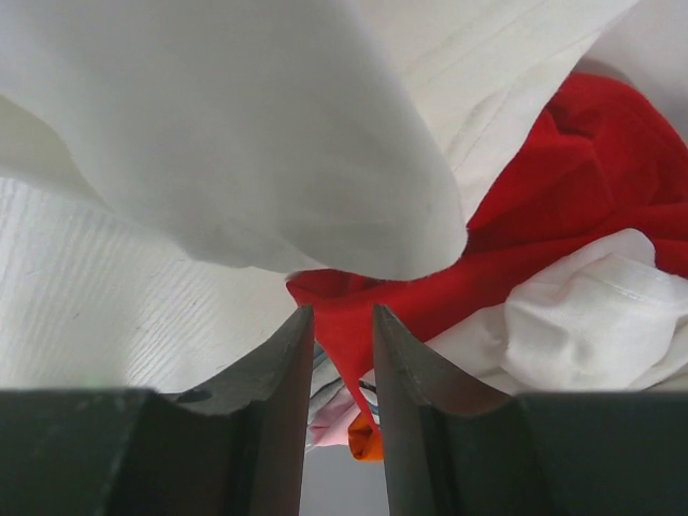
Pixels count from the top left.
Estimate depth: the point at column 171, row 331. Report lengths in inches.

Estimated at 8.0 in.

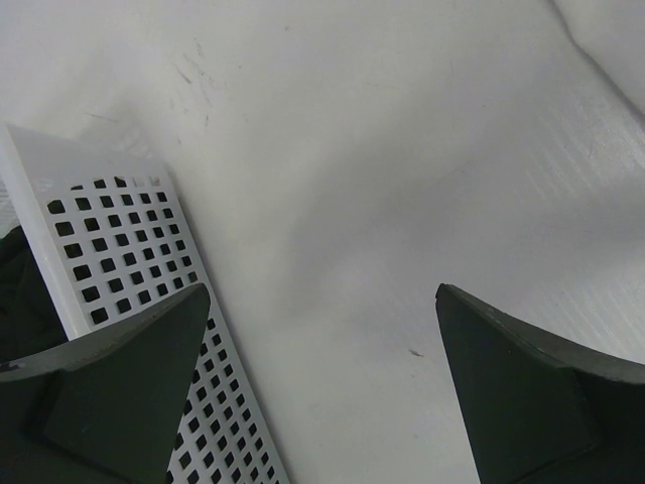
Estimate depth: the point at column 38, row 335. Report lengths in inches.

Estimated at 10.4 in.

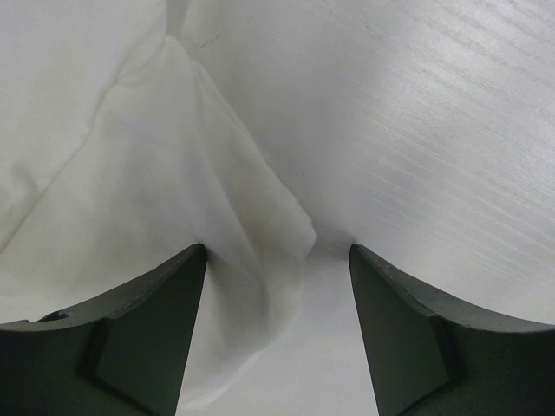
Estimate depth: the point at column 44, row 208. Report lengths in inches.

Estimated at 5.4 in.

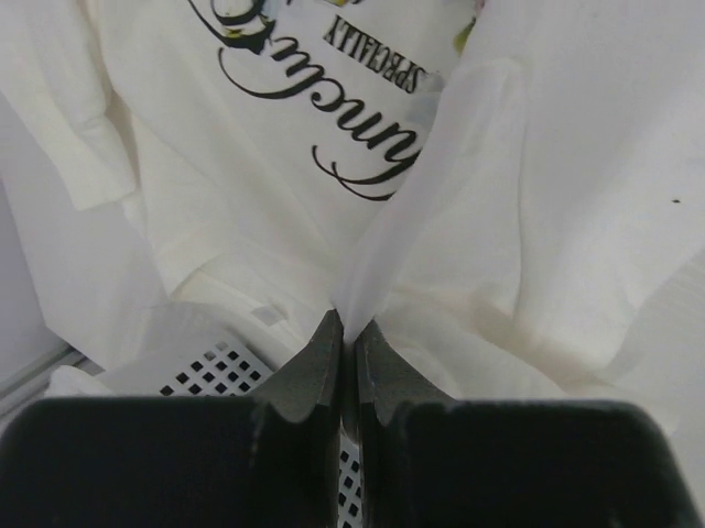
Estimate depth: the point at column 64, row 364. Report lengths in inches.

Estimated at 21.6 in.

